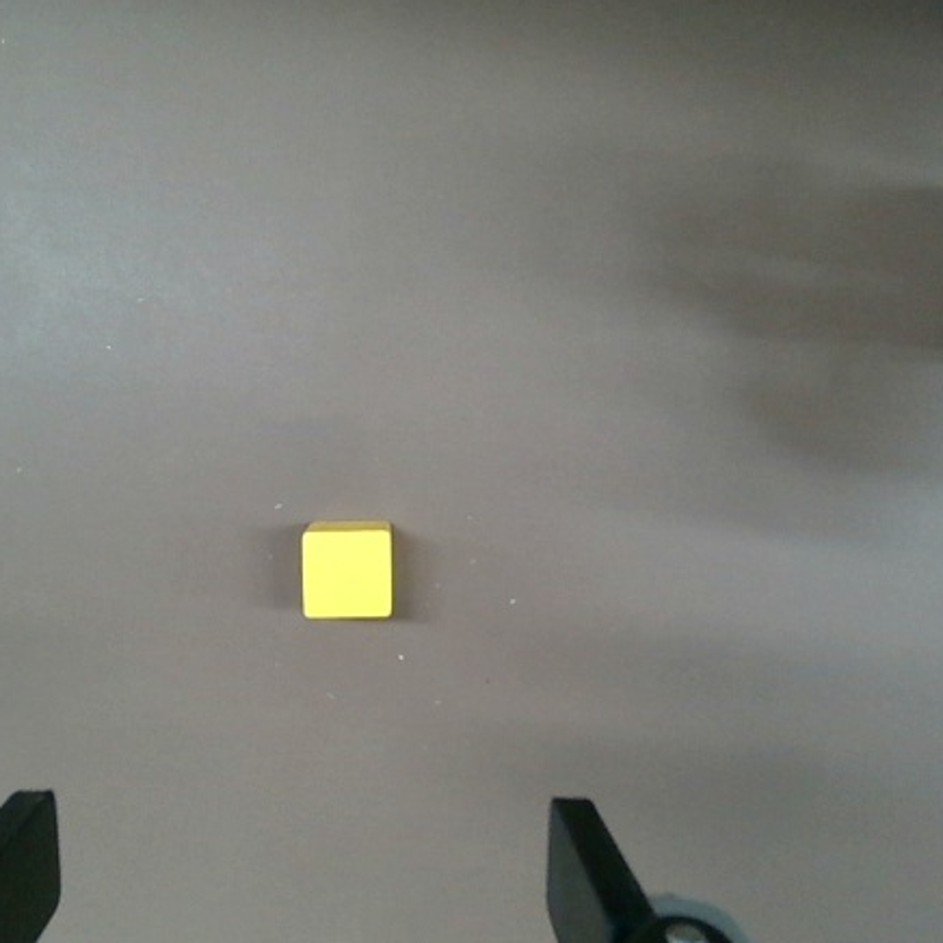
<question>For a two-finger grasp, how wide is the yellow block? No need to be exact.</question>
<answer>5 cm.</answer>
<question>Depth of the yellow block from the viewer? No need to be exact.</question>
<answer>47 cm.</answer>
